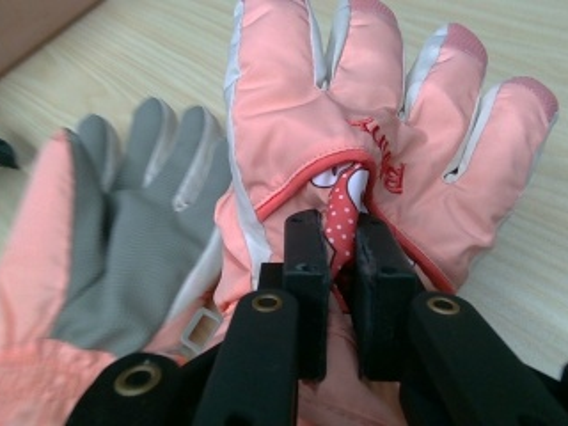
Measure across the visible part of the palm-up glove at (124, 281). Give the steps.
Real size ≈ 8.6 cm
Opposite edges: (8, 243), (198, 306)
Size in the image = √((198 - 8)² + (306 - 243)²) = 200 px
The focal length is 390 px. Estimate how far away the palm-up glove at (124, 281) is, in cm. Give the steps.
Depth = focal length · real size / size in the image = 390 · 8.6 / 200 = 16.8 cm
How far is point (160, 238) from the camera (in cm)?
17.6
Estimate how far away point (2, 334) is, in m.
0.151
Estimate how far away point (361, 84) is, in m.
0.121
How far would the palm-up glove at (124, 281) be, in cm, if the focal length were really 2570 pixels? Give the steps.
Depth = focal length · real size / size in the image = 2570 · 8.6 / 200 = 110.5 cm
